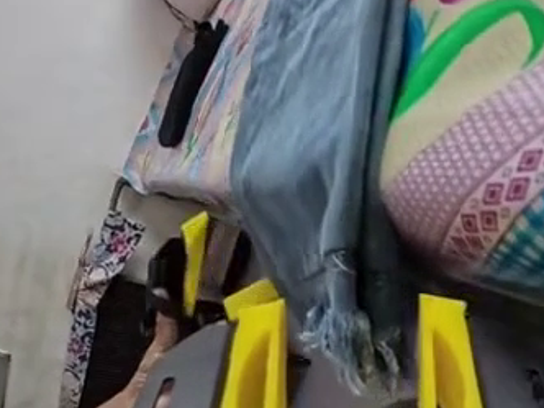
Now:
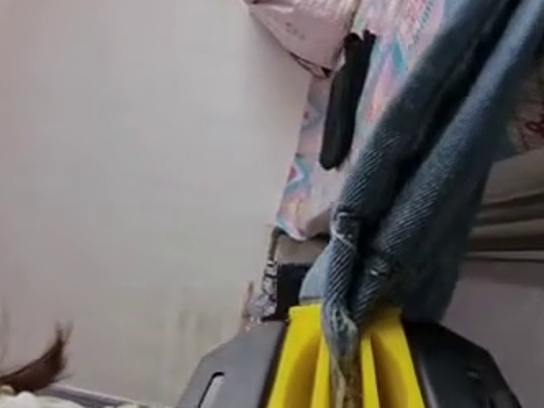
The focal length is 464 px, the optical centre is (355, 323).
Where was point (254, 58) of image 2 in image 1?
[128, 0]
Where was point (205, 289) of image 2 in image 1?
[46, 232]
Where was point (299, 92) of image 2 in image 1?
[165, 41]
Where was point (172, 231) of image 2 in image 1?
[20, 170]
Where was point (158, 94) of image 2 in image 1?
[25, 25]
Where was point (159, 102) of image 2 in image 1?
[25, 34]
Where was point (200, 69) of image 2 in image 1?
[72, 5]
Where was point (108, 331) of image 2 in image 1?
out of view
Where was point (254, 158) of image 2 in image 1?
[111, 103]
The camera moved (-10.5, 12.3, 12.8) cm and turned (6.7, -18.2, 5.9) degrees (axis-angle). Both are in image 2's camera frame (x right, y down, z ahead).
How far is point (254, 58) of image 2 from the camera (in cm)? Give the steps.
Same point in image 1: (128, 0)
Lens distortion: too large to triangulate
Estimated depth ≈ 243.8 cm
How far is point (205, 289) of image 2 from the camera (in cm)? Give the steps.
Same point in image 1: (46, 232)
Lens distortion: too large to triangulate
Estimated depth ≈ 268.9 cm
